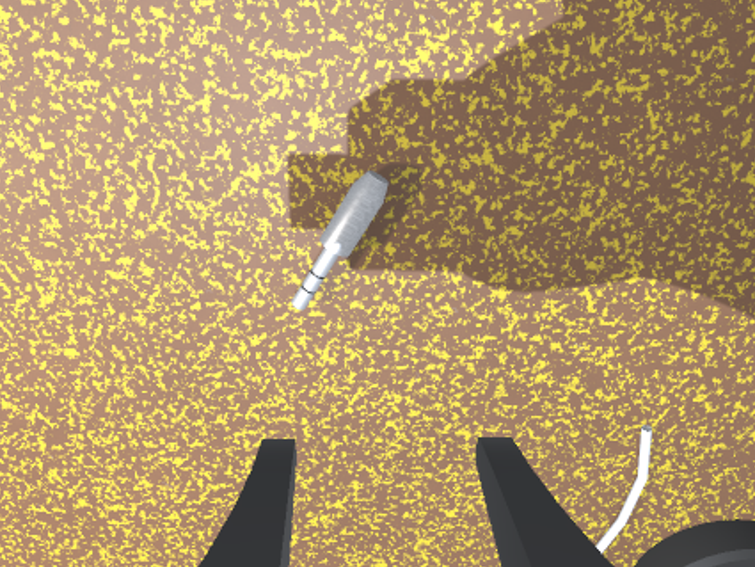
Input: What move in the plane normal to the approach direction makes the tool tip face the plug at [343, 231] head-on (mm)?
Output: left: 8 millimeters; up: 7 millimeters
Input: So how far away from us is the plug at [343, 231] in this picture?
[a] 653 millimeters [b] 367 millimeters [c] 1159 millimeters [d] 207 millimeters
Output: [d] 207 millimeters
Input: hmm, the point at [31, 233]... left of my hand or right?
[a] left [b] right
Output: [a] left
